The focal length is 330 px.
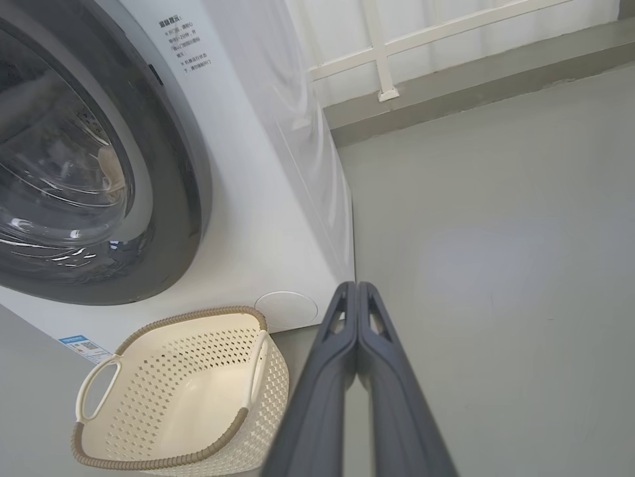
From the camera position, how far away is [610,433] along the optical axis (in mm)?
318

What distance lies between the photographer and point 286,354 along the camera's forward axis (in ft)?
1.846

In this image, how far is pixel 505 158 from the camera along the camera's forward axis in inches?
29.77

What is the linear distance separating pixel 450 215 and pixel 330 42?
68.6 centimetres

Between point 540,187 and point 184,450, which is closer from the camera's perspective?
point 184,450

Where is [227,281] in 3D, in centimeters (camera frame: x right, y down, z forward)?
(-13.5, 6.6, 50.3)

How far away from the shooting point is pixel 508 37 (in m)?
1.010

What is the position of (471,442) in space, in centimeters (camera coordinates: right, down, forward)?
(18.5, 24.5, 36.7)

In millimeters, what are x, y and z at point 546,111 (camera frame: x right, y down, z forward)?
(644, -358, 846)

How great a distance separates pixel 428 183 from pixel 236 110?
586mm

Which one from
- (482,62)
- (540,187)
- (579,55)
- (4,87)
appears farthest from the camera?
(482,62)

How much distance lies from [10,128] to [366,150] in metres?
0.852

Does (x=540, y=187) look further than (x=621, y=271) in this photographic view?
Yes

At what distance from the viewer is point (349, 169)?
3.240ft

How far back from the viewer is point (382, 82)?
1.019 metres

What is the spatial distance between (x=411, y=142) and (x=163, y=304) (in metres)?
0.806

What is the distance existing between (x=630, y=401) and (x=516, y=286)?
0.662ft

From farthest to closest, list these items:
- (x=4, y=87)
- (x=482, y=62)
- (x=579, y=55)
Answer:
(x=482, y=62)
(x=579, y=55)
(x=4, y=87)

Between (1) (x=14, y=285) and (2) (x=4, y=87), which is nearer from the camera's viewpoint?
(2) (x=4, y=87)

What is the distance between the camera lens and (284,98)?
43.8 centimetres

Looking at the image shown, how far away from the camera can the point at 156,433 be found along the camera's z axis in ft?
1.800

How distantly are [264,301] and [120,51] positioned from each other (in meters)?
0.369

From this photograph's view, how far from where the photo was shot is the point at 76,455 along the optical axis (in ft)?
1.412
